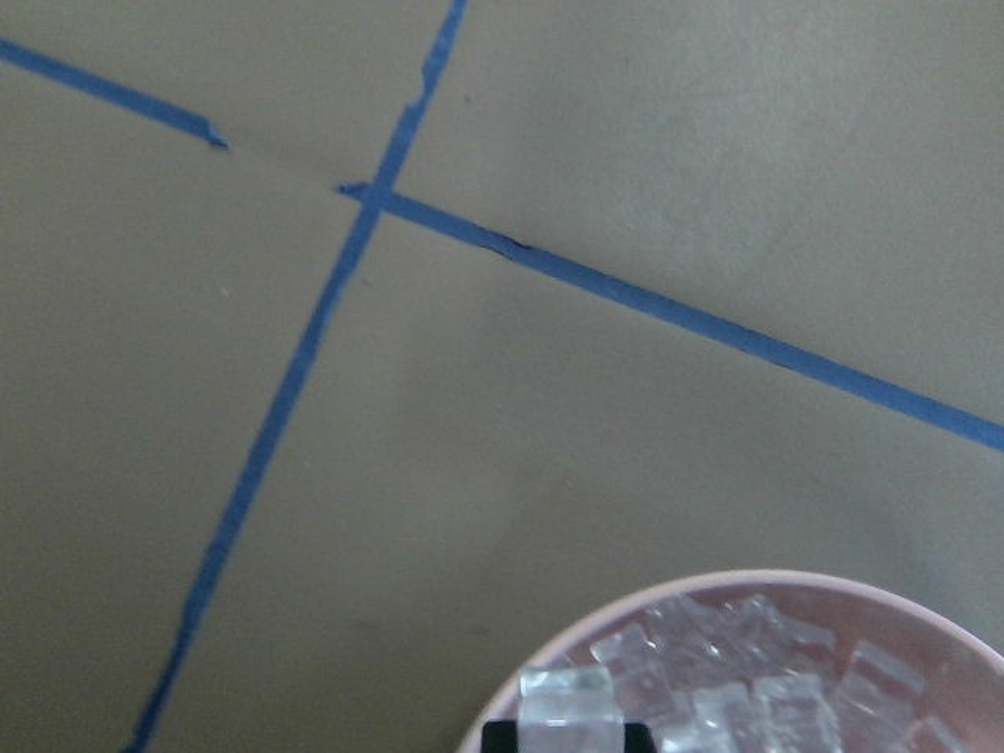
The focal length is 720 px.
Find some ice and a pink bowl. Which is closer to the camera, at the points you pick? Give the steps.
Ice: at (570, 714), depth ≈ 15.7 cm
Pink bowl: at (963, 670), depth ≈ 21.4 cm
Comparison: 15.7 < 21.4
Closer to the camera: ice
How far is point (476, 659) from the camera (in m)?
0.297
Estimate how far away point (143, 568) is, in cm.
30.9
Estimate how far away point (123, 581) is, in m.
0.308
